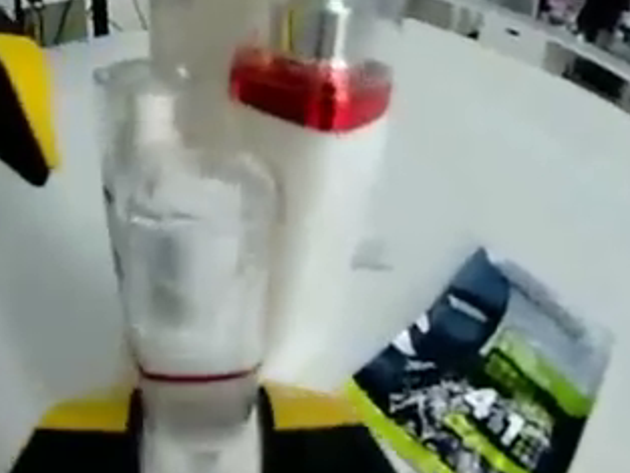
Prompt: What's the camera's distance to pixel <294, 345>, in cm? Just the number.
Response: 15.2

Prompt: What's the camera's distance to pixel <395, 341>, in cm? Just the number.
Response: 20.3

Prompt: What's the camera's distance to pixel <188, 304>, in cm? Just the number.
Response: 9.0

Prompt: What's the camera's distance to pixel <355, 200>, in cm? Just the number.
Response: 12.1

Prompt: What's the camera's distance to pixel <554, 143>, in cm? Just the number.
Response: 46.6

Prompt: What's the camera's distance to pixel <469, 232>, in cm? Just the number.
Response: 28.7

